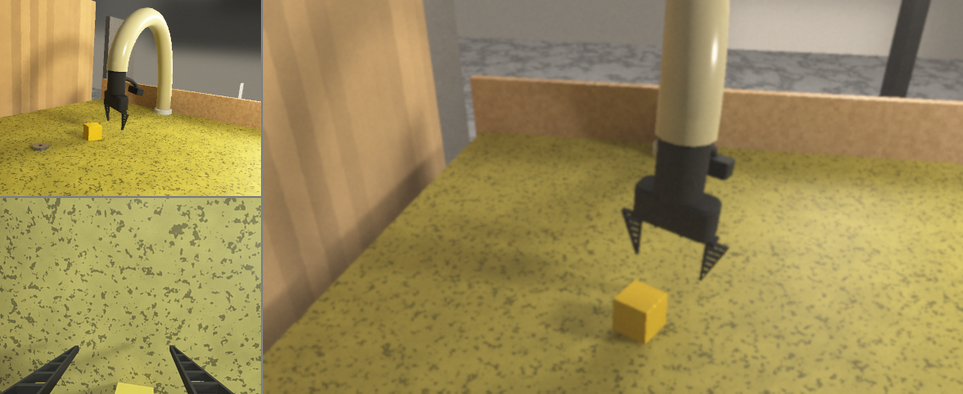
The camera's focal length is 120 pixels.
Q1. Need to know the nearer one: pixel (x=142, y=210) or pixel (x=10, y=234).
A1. Pixel (x=142, y=210).

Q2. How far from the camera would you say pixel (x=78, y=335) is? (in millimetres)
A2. 158 mm.

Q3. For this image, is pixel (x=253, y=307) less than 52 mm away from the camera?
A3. No.

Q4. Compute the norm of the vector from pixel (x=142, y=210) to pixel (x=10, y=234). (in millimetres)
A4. 156 mm.

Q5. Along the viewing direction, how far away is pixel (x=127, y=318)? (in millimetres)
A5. 148 mm.

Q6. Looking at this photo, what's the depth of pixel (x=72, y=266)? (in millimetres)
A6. 150 mm.

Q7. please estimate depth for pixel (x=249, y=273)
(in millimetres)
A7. 126 mm.

